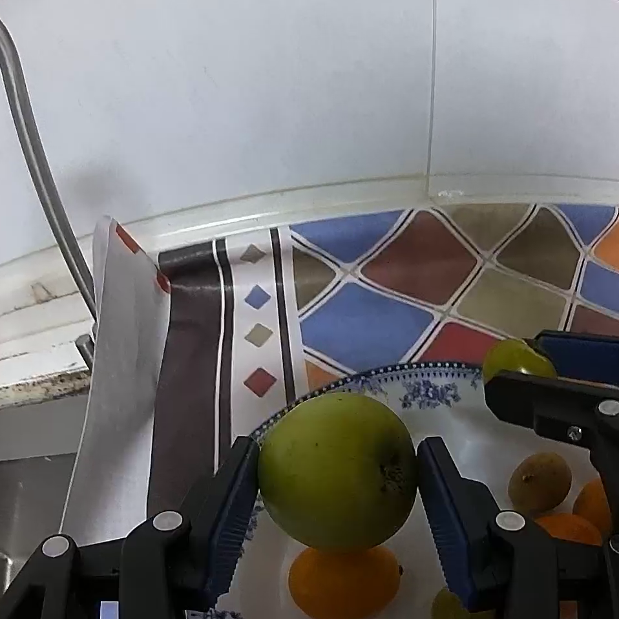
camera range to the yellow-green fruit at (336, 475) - 9 centimeters
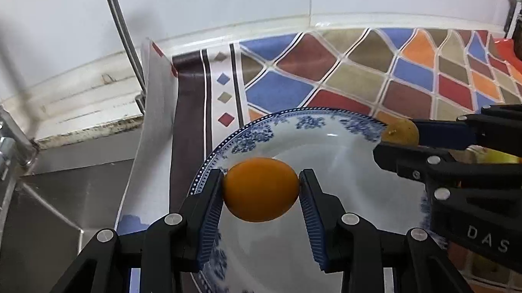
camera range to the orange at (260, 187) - 10 centimeters
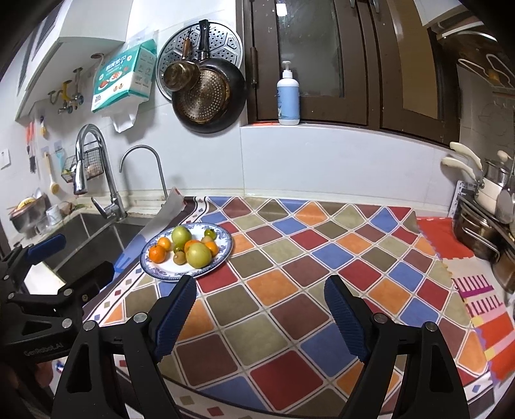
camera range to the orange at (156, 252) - 38 centimeters
